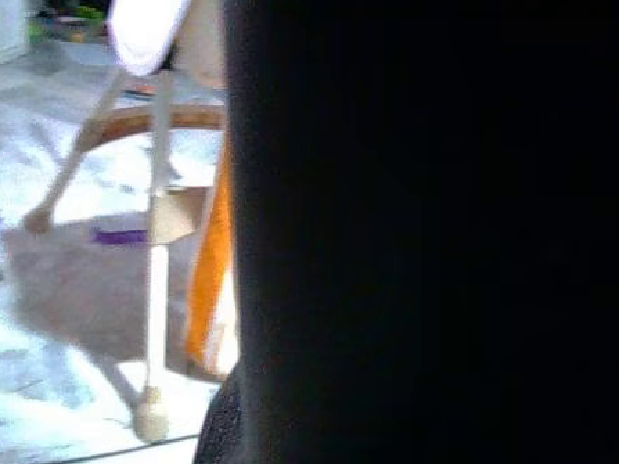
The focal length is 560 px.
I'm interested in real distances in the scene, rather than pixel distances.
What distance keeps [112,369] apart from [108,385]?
0.038 metres

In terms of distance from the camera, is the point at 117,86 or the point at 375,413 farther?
the point at 117,86

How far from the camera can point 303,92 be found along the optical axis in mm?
58

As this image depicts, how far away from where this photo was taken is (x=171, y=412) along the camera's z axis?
0.967m

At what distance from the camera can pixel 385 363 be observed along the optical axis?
0.061 metres

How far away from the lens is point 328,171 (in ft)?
0.192

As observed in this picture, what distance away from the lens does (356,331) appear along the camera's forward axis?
6.1 centimetres

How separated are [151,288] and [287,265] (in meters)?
0.864

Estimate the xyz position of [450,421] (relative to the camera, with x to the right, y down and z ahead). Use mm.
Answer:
(16, 21, 61)

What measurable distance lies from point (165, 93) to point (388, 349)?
0.887m

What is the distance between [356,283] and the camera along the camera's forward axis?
60 millimetres

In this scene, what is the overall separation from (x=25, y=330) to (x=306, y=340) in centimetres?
115.6

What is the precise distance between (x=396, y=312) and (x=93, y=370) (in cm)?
107.7

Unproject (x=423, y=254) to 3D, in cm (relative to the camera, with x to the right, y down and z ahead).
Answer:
(1.2, 0.2, 5.8)

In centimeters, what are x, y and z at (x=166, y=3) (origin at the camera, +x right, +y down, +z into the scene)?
(-21.9, -35.2, 88.2)

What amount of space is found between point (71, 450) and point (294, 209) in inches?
38.41

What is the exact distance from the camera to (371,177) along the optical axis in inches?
2.26

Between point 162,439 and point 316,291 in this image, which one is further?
point 162,439

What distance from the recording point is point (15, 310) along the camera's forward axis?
110.5 centimetres

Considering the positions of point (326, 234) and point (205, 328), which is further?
point (205, 328)

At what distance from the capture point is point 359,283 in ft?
0.197
